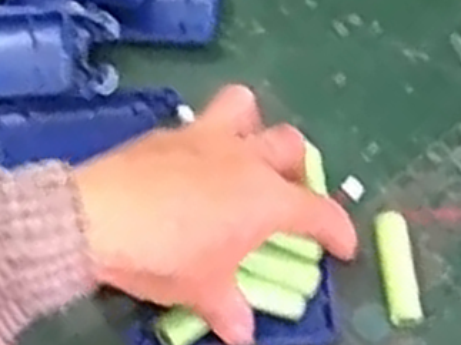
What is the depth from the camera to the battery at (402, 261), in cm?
51.8
